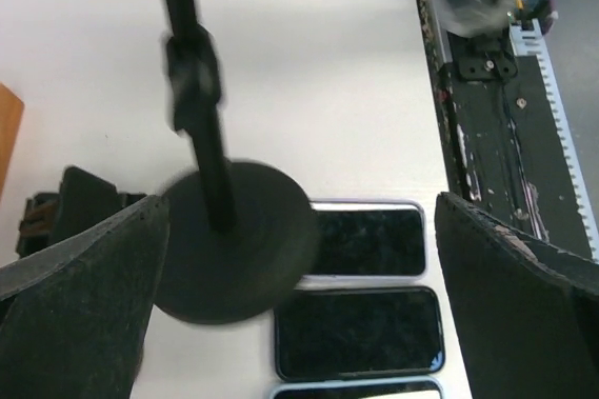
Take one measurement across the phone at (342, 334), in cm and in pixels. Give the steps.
True size ≈ 15.1 cm
Opposite edges: (274, 337), (442, 330)
Apparent size = √((442 - 274)² + (337 - 330)²) = 168 px
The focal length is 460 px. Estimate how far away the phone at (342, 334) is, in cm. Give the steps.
Depth = focal length · true size / apparent size = 460 · 15.1 / 168 = 41.3 cm
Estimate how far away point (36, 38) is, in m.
0.487
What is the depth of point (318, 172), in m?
0.460
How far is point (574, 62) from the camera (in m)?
0.530
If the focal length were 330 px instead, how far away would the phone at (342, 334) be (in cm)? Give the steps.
Depth = focal length · true size / apparent size = 330 · 15.1 / 168 = 29.7 cm
